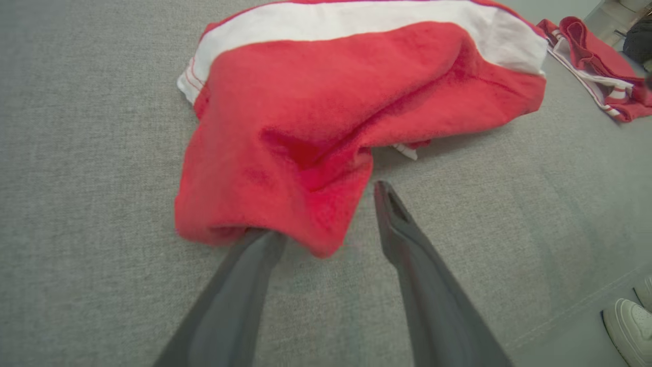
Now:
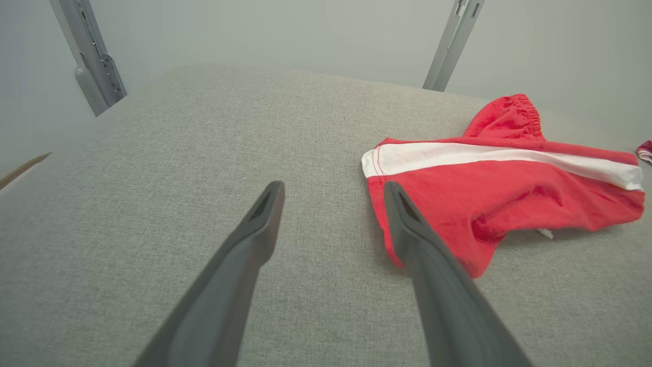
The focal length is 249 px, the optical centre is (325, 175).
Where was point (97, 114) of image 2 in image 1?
out of view
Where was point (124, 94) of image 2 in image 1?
out of view
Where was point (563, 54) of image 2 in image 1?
out of view
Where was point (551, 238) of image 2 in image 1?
[415, 159]
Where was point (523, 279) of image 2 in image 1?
[371, 226]
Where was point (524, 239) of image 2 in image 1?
[380, 166]
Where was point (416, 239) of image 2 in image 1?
on the gripper
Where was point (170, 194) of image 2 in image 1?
out of view
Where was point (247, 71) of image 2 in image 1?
out of view
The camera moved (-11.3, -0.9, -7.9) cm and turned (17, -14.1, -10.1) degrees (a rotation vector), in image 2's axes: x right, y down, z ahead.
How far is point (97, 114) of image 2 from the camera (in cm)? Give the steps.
In image 1: out of view, so can't triangulate
Depth ~ 67.2 cm
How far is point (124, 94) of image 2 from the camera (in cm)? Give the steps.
In image 1: out of view, so can't triangulate
Depth ~ 79.2 cm
